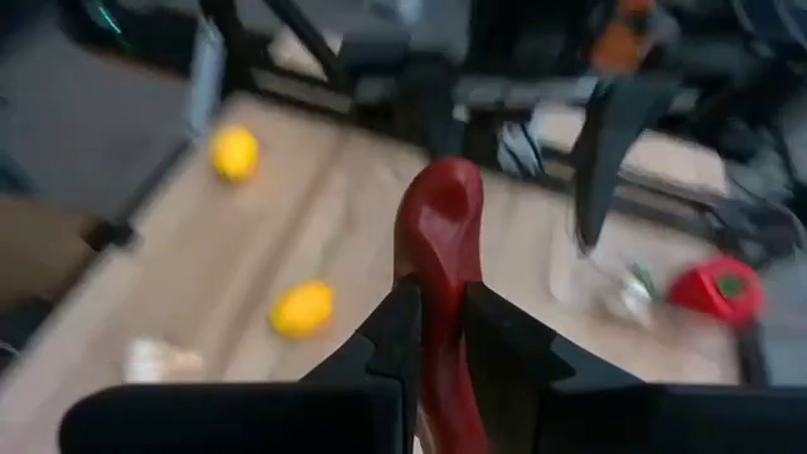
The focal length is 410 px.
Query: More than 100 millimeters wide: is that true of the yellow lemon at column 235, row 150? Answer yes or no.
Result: no
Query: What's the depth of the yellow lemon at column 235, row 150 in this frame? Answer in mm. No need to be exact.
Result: about 496 millimeters
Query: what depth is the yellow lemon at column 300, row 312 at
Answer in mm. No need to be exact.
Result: about 394 millimeters
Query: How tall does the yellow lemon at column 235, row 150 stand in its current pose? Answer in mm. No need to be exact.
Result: about 44 millimeters
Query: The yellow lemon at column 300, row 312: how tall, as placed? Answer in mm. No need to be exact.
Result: about 49 millimeters
